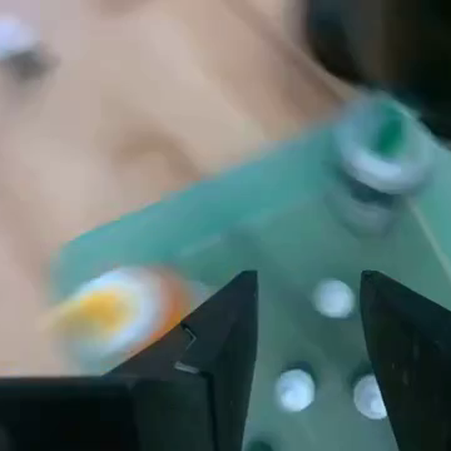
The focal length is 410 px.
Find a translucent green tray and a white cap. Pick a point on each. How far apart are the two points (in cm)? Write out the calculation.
Translucent green tray: at (251, 219), depth ≈ 23.6 cm
White cap: at (368, 400), depth ≈ 20.0 cm
Gap across the image ≈ 10.7 cm
Depth gap = 23.6 - 20.0 = 3.6 cm
Straight-line distance = sqrt(gap across the image^2 + depth gap^2) = sqrt(10.7^2 + 3.6^2) = 11.3 cm
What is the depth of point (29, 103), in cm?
27.7
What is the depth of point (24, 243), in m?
0.258
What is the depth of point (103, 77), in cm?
27.1
